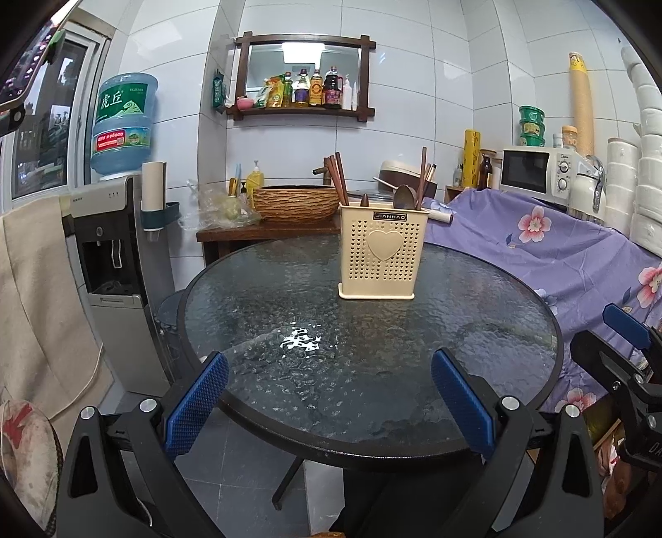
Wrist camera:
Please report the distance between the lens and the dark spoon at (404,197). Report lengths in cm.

approximately 40.8 cm

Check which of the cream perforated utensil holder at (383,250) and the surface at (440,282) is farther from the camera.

the surface at (440,282)

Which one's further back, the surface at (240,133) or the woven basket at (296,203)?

the surface at (240,133)

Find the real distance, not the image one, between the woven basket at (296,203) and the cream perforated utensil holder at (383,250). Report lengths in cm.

approximately 61.0 cm

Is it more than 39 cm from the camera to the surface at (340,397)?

nope

